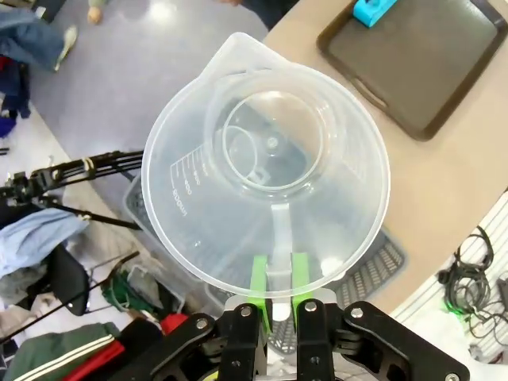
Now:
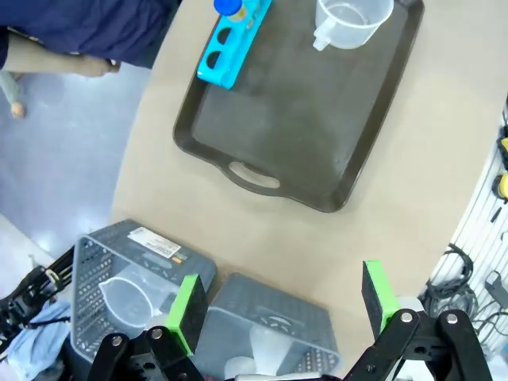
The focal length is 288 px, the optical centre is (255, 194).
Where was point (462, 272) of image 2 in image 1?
[483, 260]
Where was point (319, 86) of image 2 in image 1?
[431, 51]
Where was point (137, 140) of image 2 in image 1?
[277, 36]
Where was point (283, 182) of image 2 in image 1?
[390, 106]
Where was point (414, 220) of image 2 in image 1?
[472, 177]
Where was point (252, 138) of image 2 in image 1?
[375, 67]
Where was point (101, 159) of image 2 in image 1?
[164, 82]
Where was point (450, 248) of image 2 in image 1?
[480, 233]
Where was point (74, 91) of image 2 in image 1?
[158, 14]
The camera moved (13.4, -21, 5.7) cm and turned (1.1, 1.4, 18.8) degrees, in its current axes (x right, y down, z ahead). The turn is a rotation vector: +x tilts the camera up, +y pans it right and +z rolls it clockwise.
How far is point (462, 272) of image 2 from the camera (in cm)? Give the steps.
Same point in image 1: (483, 260)
Lens distortion: too large to triangulate
Estimated depth ≈ 56.4 cm
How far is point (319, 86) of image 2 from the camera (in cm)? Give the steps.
Same point in image 1: (431, 51)
Lens distortion: too large to triangulate
Estimated depth ≈ 40.6 cm
